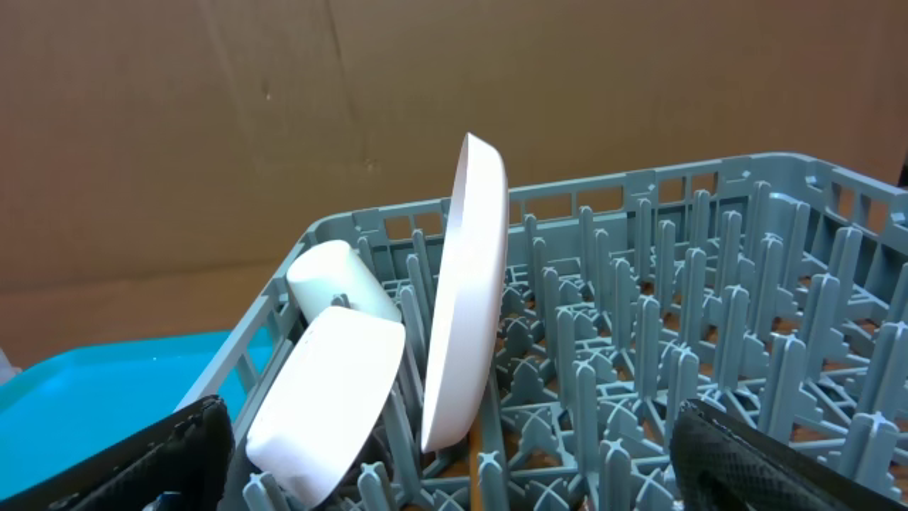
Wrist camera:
<question>gripper pushed 140 mm where it points... still short of the plate near (x=471, y=276)? Answer in JSON.</question>
<answer>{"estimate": false}</answer>
